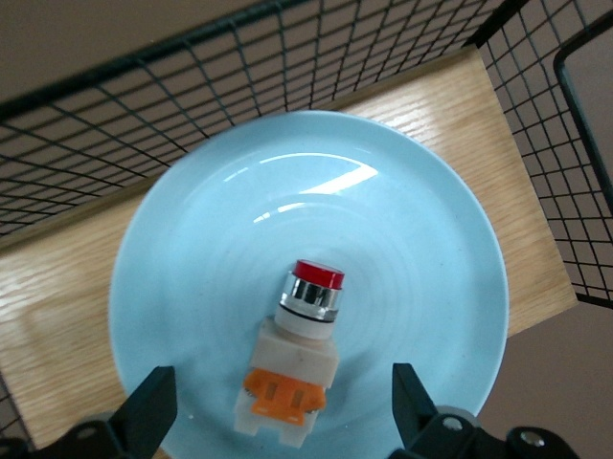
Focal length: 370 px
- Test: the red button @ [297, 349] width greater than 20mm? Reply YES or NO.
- YES
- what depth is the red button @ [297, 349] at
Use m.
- 0.170m
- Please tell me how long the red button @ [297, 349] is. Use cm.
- 8.0cm
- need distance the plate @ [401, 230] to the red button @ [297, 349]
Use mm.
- 83mm
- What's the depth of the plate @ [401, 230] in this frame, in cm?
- 20.0cm
